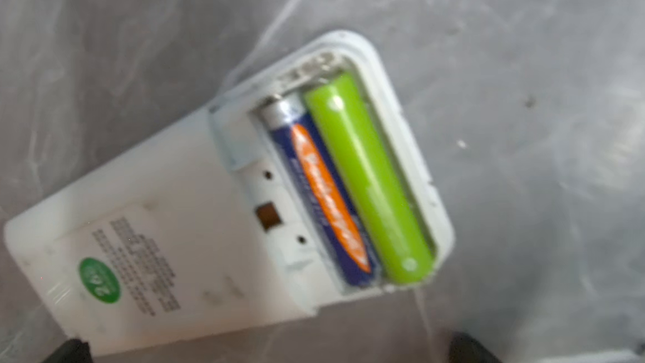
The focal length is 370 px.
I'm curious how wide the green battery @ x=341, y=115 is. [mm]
10 mm

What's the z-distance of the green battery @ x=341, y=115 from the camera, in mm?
73 mm

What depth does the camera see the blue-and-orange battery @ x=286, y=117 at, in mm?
77 mm

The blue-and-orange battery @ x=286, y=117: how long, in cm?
4.5 cm

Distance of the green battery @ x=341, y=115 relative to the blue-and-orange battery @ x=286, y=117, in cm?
1.1 cm

